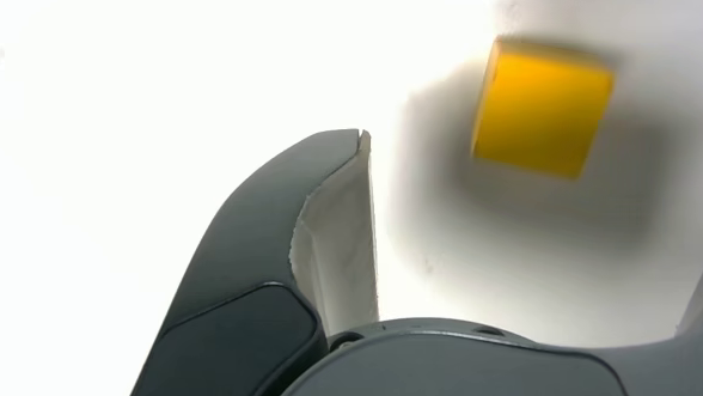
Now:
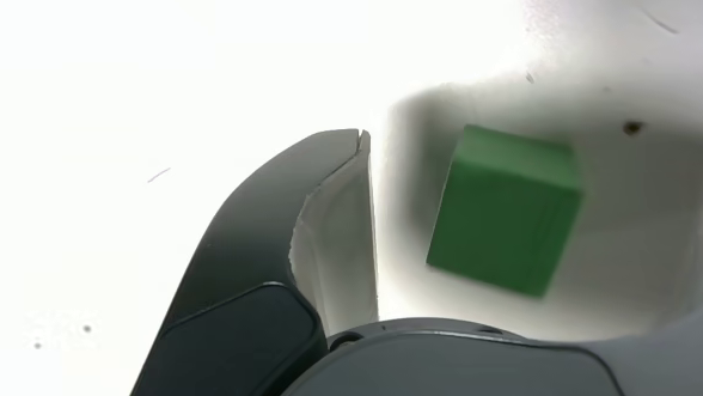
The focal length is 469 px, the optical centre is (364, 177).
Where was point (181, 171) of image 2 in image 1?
out of view
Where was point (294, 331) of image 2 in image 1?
on the gripper
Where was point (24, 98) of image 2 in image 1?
out of view
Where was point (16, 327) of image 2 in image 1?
out of view
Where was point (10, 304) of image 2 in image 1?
out of view
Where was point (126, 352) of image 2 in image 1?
[10, 118]
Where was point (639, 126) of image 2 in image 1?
out of view
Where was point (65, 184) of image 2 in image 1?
out of view
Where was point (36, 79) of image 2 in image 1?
out of view
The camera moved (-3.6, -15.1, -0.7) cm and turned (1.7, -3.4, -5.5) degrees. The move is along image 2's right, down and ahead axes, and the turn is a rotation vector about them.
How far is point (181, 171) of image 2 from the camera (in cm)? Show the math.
Match in image 1: out of view, so can't triangulate
Estimated depth: about 21.9 cm
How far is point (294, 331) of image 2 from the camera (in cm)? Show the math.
Match in image 1: it moves with the camera, so can't triangulate
Estimated depth: about 6.7 cm
